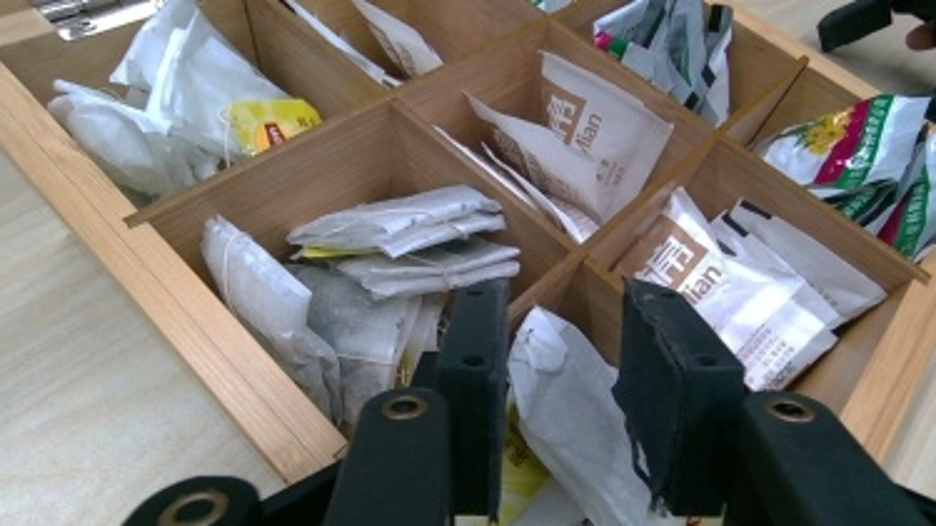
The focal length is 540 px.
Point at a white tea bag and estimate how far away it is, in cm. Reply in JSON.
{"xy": [265, 295], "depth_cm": 11.4}
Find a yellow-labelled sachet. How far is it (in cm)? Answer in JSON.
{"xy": [265, 120], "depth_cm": 15.1}
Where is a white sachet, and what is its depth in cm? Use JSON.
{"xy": [562, 377], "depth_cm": 10.2}
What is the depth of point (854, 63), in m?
0.361
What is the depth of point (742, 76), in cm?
21.7
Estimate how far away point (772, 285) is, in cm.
16.4
